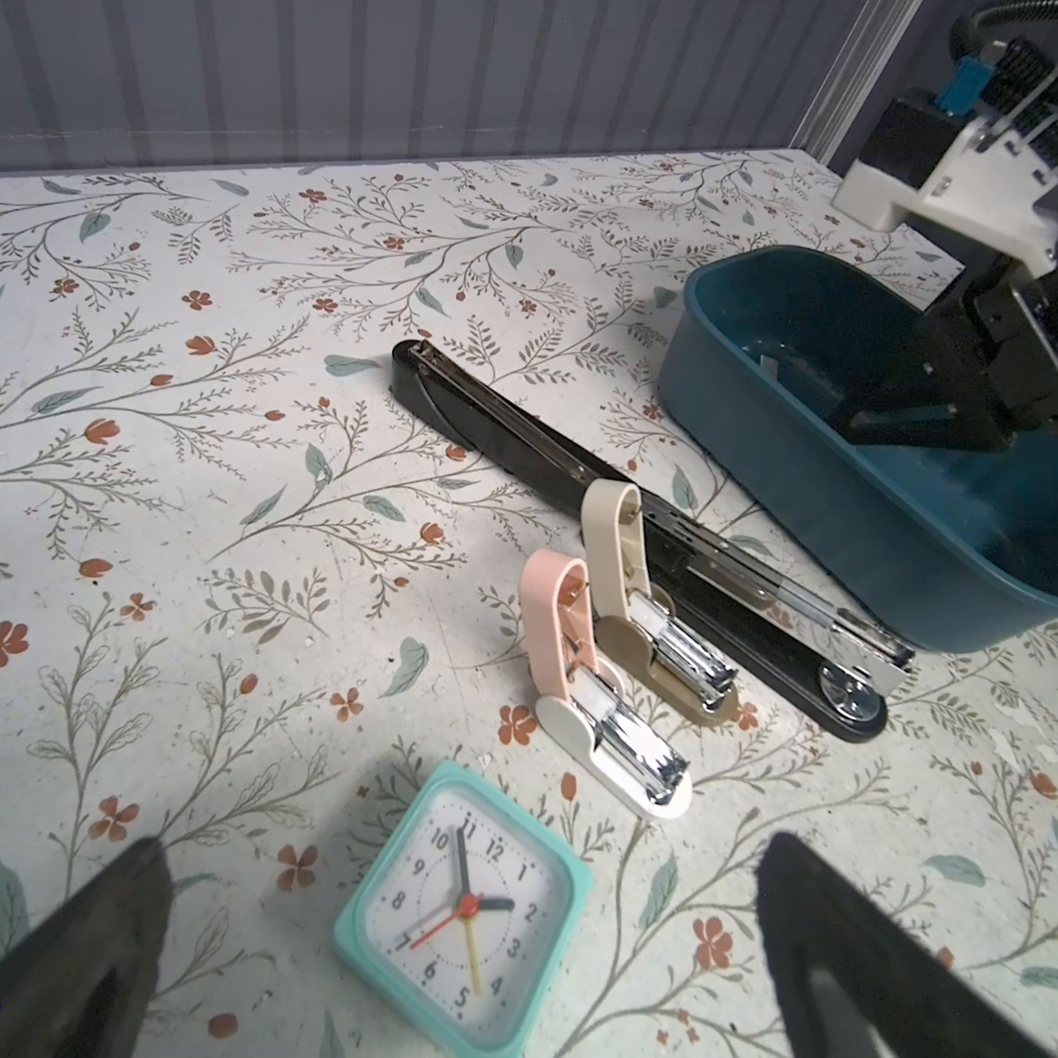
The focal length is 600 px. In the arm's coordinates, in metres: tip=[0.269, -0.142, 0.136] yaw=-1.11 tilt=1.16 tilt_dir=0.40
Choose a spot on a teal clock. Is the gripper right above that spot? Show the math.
Teal clock: pixel (462, 915)
Spot straight below the gripper: (403, 954)
Error right in the picture ≈ 0.018 m
Error up in the picture ≈ 0.009 m
Picture right, in the arm's axes = (cos(yaw), sin(yaw)) = (cos(-1.11), sin(-1.11)) = (0.445, -0.896)
Picture up, in the arm's axes = (-sin(yaw), cos(yaw)) = (0.896, 0.445)
Move = error right × picture right + error up × picture up = 0.018 × (0.445, -0.896) + 0.009 × (0.896, 0.445) = (0.016, -0.012) m
Target = tip + move = (0.269, -0.142) + (0.016, -0.012) = (0.285, -0.154) m
Distance to move = √(0.016² + (-0.012)²) = 0.02000 m
Lined up (within 0.02 m)? 0.02000 ≥ 0.02, so no
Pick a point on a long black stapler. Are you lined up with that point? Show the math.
Long black stapler: pixel (530, 459)
Spot straight below the gripper: (403, 954)
Error right in the picture ≈ 0.054 m
Error up in the picture ≈ 0.199 m
Picture right, in the arm's axes = (cos(yaw), sin(yaw)) = (cos(-1.11), sin(-1.11)) = (0.445, -0.896)
Picture up, in the arm's axes = (-sin(yaw), cos(yaw)) = (0.896, 0.445)
Move = error right × picture right + error up × picture up = 0.054 × (0.445, -0.896) + 0.199 × (0.896, 0.445) = (0.202, 0.040) m
Target = tip + move = (0.269, -0.142) + (0.202, 0.040) = (0.471, -0.102) m
Distance to move = √(0.202² + 0.040²) = 0.206 m
Lined up (within 0.02 m)? 0.206 ≥ 0.02, so no
